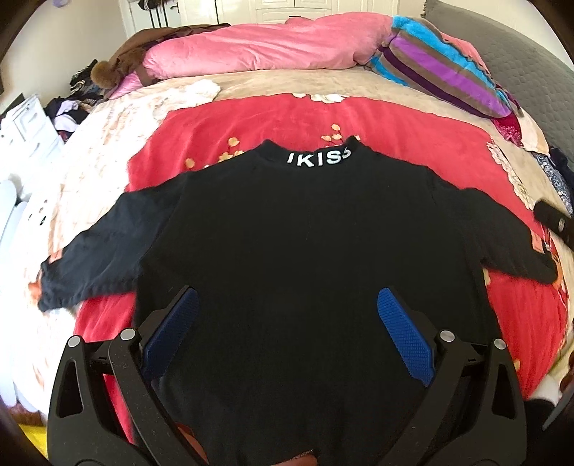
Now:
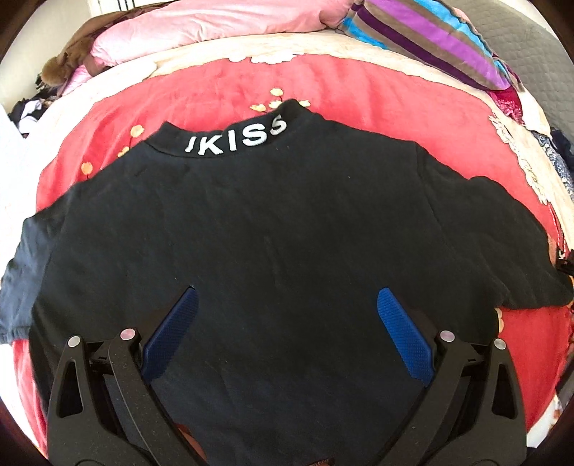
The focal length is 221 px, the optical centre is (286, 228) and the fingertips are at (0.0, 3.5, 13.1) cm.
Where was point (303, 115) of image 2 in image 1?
[360, 147]
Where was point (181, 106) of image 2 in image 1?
[269, 128]
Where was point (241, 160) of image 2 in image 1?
[326, 172]
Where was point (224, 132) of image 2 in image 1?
[314, 153]
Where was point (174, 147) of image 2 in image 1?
[278, 158]
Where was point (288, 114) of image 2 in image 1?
[351, 146]
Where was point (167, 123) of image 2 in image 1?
[268, 140]
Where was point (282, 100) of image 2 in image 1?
[341, 134]
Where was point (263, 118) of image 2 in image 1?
[339, 147]
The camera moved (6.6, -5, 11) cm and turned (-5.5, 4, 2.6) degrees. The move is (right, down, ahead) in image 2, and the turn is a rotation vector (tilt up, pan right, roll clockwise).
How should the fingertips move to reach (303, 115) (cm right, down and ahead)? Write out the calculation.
Same point in image 1: (360, 147)
Lens distortion: too large to triangulate
Estimated depth ≈ 18.4 cm
Right of the camera ≈ 1.5 cm
Down from the camera ≈ -10.3 cm
Offset = (right, down, depth) - fingertips = (1.5, -10.3, 18.4) - (0.0, 3.5, 13.1) = (1.5, -13.8, 5.3) cm
If I closed now, would that point be between the fingertips? no
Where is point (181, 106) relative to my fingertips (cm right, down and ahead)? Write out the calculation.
Same point in image 1: (269, 128)
Lens distortion: too large to triangulate
Estimated depth ≈ 21.9 cm
Right of the camera ≈ -12.9 cm
Down from the camera ≈ -15.0 cm
Offset = (right, down, depth) - fingertips = (-12.9, -15.0, 21.9) - (0.0, 3.5, 13.1) = (-12.9, -18.5, 8.8) cm
If I closed now, would that point be between the fingertips? no
